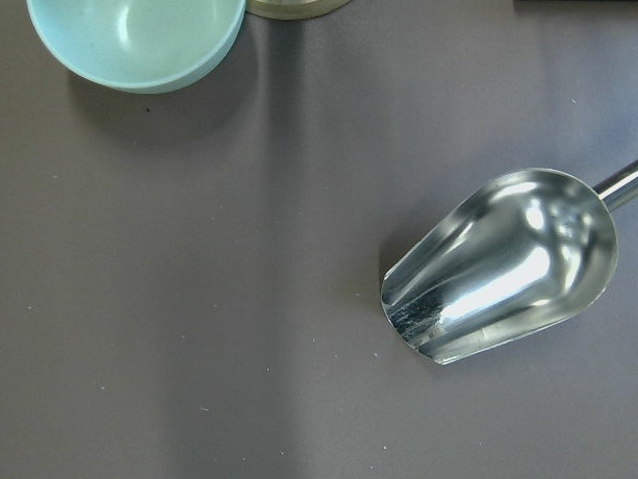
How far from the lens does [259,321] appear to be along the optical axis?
33.6 cm

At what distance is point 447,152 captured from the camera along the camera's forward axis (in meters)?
0.339

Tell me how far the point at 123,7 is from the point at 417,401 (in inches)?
13.56

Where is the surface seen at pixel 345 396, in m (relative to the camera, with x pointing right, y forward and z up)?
(0.018, 0.332, -0.108)

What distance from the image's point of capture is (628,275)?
33.2cm

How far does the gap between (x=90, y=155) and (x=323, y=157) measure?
0.166 m

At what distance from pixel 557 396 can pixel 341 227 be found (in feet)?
0.617

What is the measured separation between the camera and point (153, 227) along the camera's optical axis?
0.340 metres

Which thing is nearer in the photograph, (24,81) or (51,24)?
(51,24)

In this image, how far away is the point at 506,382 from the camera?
0.331 m

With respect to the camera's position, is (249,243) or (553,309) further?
(249,243)

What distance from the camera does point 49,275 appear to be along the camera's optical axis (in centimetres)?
33.8

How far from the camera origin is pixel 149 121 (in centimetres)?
34.4

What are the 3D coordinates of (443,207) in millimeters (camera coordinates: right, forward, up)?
(88, 337, 22)

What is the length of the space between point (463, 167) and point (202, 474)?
28.0 centimetres

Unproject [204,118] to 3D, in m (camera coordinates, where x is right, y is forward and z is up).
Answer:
(-0.082, 0.343, 0.086)

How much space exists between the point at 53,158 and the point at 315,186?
0.188 metres

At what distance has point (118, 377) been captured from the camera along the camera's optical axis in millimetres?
335

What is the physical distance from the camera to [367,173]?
339mm

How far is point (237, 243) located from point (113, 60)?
0.492 ft

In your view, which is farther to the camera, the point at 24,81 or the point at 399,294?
the point at 24,81
